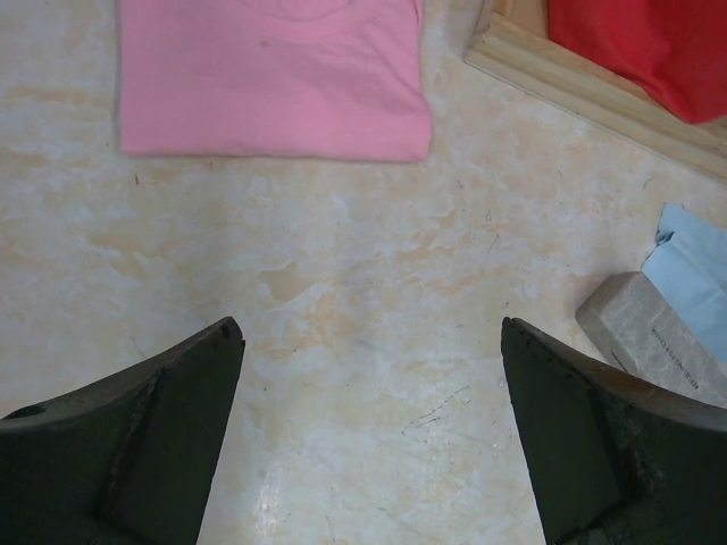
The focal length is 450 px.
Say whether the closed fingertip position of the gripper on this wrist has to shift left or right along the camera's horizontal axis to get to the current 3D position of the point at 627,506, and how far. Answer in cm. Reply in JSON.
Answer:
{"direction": "right", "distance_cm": 4.4}

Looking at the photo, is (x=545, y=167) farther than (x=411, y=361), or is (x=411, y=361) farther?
(x=545, y=167)

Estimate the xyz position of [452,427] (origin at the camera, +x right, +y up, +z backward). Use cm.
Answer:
(6.8, -12.6, -36.1)

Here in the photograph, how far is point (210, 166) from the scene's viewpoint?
345 mm

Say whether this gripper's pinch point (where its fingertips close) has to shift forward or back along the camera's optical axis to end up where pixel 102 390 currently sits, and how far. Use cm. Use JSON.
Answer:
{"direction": "back", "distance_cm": 6.1}

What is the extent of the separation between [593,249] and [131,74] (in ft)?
1.370

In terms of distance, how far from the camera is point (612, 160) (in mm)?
440

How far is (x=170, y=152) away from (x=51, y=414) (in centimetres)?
29.3

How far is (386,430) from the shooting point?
34.8cm

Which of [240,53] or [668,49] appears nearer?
[240,53]

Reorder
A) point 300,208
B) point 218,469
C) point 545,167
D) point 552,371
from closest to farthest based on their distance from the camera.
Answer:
point 552,371
point 218,469
point 300,208
point 545,167

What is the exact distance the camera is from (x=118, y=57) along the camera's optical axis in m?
0.340

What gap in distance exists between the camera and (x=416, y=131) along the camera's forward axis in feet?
1.170

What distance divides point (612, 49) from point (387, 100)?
0.214 metres

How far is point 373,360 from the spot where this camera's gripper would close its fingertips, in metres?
0.210

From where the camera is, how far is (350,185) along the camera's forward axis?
37.0 centimetres

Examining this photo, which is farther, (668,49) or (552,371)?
(668,49)

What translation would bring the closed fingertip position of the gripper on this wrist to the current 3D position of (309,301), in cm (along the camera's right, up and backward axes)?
(-4.8, -0.3, -19.9)

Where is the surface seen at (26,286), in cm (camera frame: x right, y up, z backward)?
(-23.7, -0.9, -30.4)

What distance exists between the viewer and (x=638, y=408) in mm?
76

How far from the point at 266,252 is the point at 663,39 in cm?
38.3

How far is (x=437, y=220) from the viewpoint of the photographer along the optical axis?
385 millimetres

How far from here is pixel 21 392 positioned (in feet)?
0.965

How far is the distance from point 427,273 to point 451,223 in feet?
0.165

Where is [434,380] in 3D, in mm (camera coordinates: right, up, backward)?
(53, -88, -363)

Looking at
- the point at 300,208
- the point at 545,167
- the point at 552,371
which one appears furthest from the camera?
the point at 545,167
